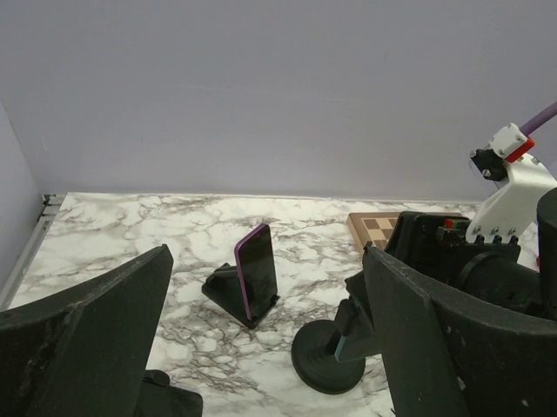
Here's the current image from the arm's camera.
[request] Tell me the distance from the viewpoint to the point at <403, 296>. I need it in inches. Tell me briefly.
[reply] 4.0 inches from the camera.
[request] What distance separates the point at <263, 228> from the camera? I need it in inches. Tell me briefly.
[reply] The depth is 19.0 inches.
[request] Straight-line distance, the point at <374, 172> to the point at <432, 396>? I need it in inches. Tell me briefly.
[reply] About 29.4 inches.
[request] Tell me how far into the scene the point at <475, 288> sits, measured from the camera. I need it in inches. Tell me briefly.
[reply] It's 9.3 inches away.
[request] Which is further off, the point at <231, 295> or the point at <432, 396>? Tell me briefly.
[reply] The point at <231, 295> sits farther back.
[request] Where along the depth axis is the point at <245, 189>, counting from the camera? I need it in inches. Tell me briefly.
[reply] It's about 30.6 inches away.
